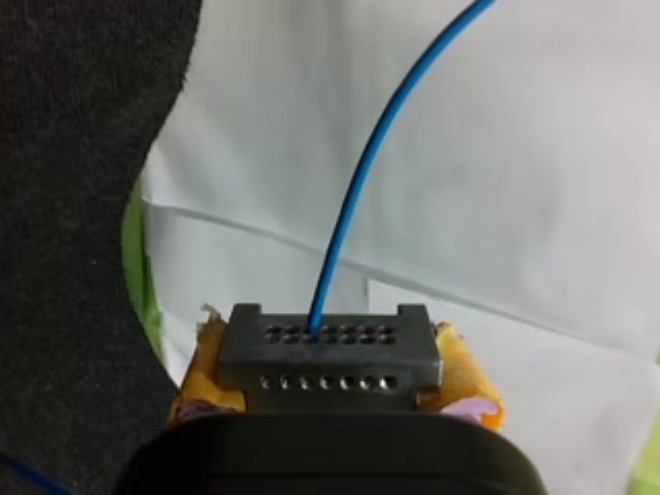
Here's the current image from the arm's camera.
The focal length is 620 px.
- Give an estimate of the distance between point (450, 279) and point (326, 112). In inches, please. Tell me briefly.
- Best guess: 5.2 inches.
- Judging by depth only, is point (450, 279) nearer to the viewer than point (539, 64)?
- Nope
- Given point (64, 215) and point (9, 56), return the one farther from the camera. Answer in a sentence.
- That would be point (64, 215).
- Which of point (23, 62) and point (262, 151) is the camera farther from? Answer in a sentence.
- Point (262, 151) is further away.
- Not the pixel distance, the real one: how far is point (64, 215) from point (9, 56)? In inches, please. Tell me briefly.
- Straight line: 5.0 inches.
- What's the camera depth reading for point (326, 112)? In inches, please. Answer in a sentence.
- The camera is 15.7 inches from point (326, 112).
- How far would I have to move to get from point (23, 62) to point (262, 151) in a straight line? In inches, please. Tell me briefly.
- Approximately 6.5 inches.
